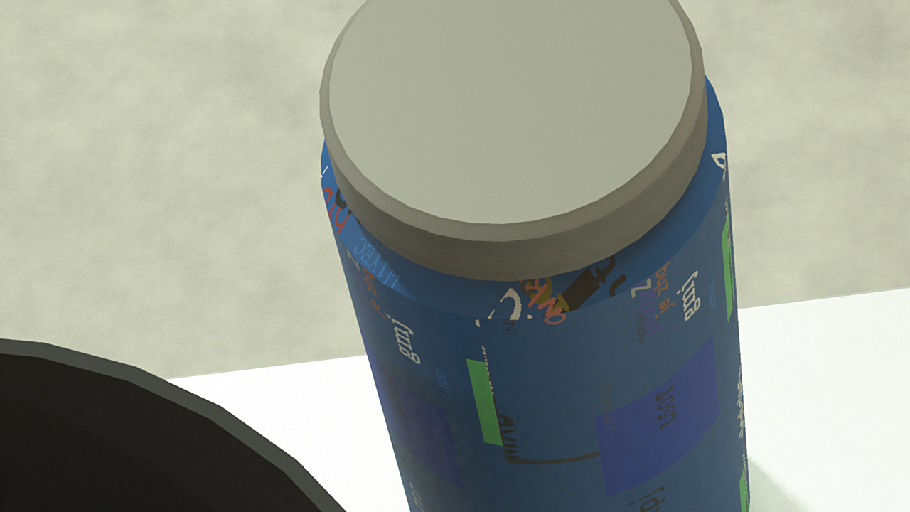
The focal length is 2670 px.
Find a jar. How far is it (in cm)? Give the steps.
Position in the image: (539, 252)
Edges: (343, 270), (733, 244)
Size in pixels = sqrt((733 - 343)**2 + (270 - 244)**2) = 391 px
True size ~ 6.8 cm
Distance = focal length * true size / size in pixels = 2670 * 6.8 / 391 = 46.4 cm
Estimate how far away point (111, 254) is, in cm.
157.9
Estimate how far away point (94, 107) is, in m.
1.646
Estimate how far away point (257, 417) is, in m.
0.578
